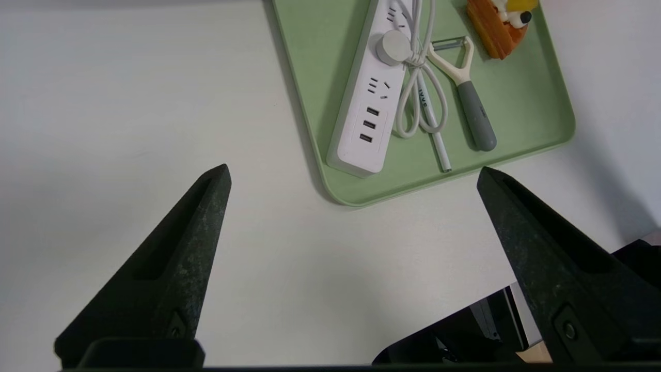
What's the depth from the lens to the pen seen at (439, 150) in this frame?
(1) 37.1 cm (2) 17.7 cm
1
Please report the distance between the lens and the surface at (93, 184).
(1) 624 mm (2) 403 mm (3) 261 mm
3
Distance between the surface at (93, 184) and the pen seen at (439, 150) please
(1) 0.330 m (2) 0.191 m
1
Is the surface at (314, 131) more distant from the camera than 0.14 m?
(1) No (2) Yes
2
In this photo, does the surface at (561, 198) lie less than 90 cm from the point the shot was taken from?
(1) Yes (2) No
1
